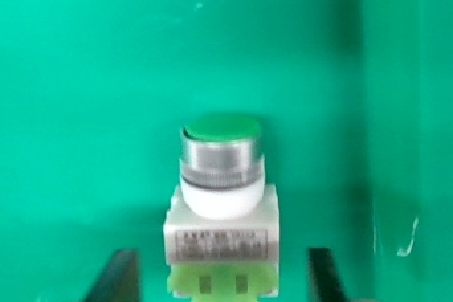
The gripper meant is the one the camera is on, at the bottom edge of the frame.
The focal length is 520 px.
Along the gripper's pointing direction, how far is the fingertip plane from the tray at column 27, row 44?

1.5 cm

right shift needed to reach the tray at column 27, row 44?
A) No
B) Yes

A) No

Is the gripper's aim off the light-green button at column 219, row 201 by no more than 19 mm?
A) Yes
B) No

B) No

